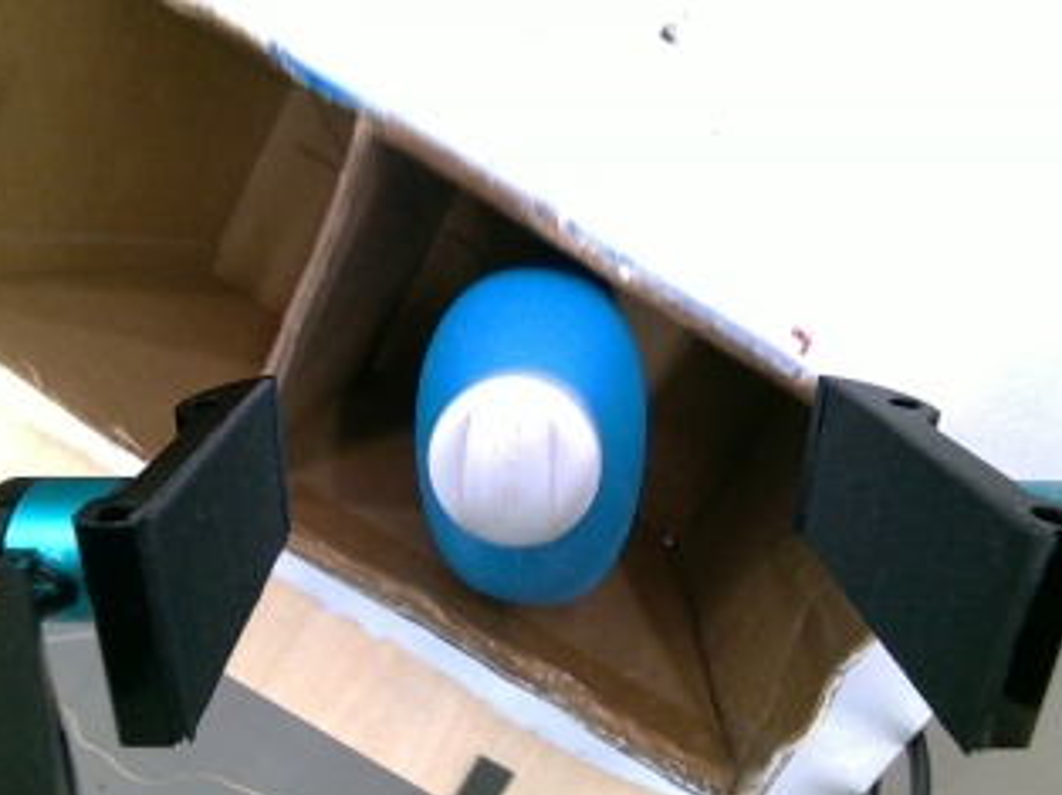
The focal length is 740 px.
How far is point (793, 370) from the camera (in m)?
0.152
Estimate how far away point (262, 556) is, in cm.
9.7
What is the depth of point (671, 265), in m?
0.310
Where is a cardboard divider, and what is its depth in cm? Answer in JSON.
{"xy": [657, 657], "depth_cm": 22.0}
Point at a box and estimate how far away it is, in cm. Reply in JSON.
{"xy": [187, 231], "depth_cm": 30.2}
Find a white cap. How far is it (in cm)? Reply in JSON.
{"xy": [512, 448], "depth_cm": 13.2}
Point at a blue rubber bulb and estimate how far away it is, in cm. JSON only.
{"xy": [481, 417], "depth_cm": 13.1}
